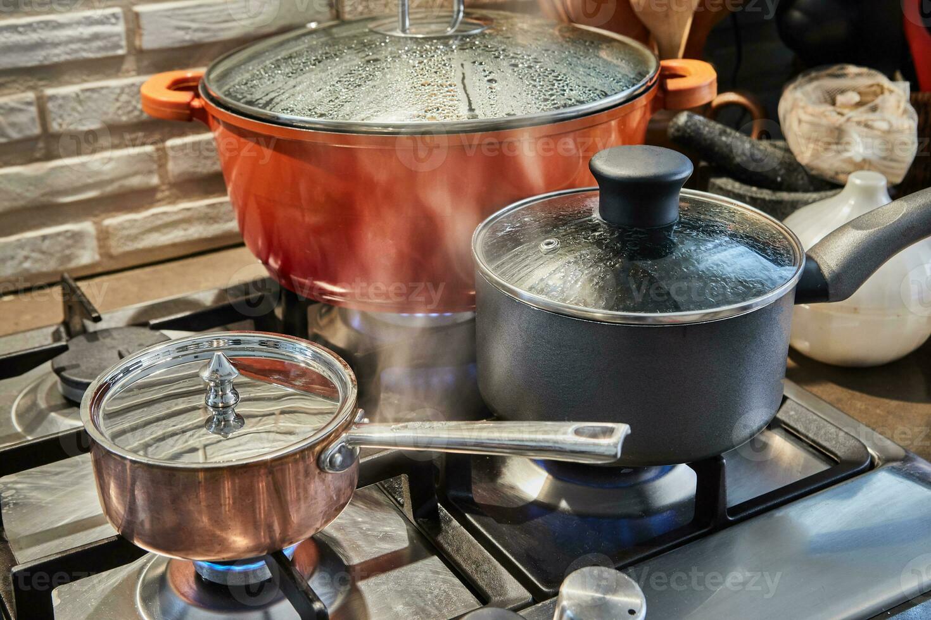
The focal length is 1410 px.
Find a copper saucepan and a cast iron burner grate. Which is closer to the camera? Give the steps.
Copper saucepan: pixel (263, 443), depth ~ 71.6 cm
Cast iron burner grate: pixel (612, 533), depth ~ 79.5 cm
Depths: 71.6 < 79.5
Closer to the camera: copper saucepan
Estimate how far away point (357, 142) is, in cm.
81.6
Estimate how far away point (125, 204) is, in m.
1.158
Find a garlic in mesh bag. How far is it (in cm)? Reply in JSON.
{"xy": [849, 123], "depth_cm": 101.9}
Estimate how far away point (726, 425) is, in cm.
74.7
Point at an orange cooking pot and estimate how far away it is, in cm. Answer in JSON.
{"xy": [411, 142], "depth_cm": 81.0}
